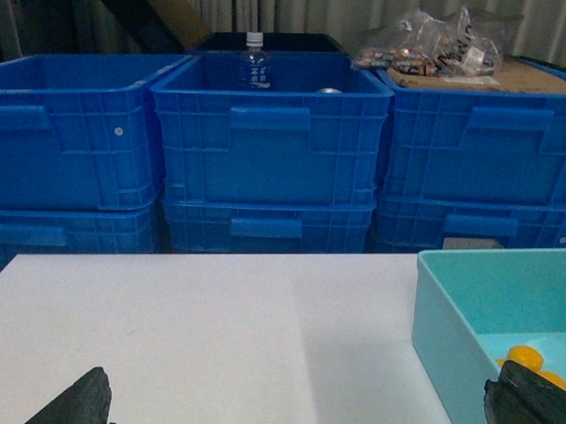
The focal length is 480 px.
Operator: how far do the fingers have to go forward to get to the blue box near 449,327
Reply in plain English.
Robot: Approximately 22.8cm.
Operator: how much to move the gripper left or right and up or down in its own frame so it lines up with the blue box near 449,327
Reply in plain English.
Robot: You'd move 14.1cm to the right and 16.2cm down.
